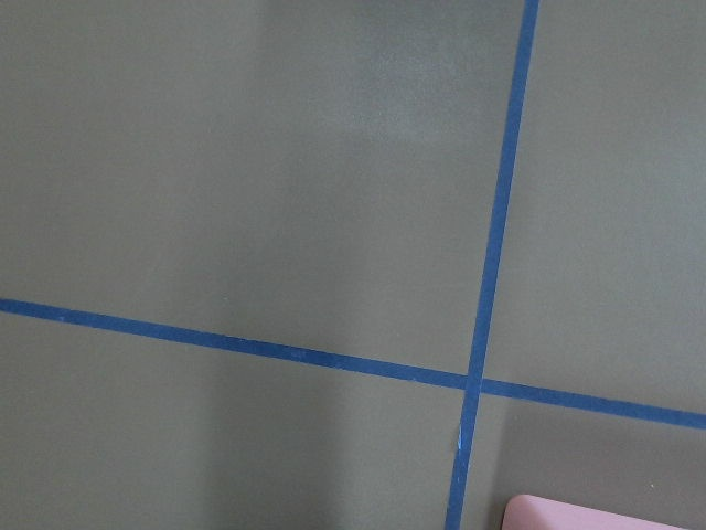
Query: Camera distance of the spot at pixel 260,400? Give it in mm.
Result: Approximately 349 millimeters.
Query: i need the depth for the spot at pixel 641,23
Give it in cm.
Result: Approximately 35.6 centimeters.
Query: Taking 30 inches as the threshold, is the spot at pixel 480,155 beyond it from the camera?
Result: No.
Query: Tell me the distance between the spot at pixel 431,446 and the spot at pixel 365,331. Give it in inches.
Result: Approximately 3.5 inches.
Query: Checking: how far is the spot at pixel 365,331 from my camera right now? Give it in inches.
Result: Approximately 13.8 inches.
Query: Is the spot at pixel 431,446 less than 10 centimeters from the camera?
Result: No.
